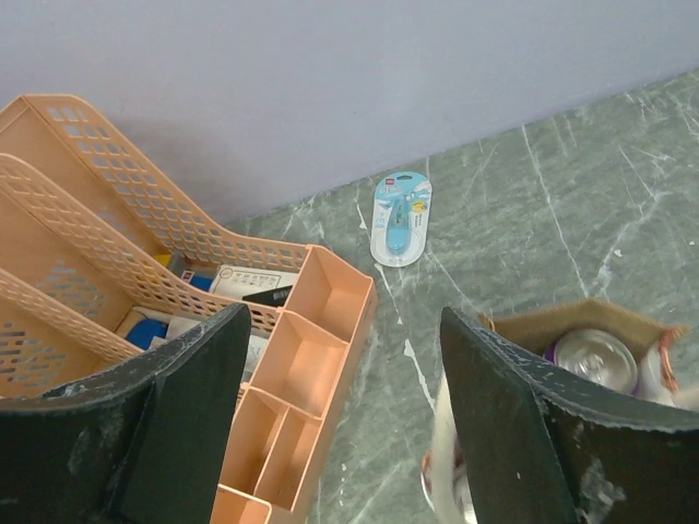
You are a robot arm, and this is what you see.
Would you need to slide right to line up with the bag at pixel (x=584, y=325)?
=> yes
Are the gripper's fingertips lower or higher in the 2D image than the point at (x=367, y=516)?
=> higher
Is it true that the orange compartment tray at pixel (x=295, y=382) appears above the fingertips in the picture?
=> no
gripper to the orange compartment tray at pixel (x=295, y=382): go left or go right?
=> left
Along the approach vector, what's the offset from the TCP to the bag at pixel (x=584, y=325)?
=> 9.9cm
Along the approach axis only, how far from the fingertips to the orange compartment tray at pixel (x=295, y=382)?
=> 10.9cm
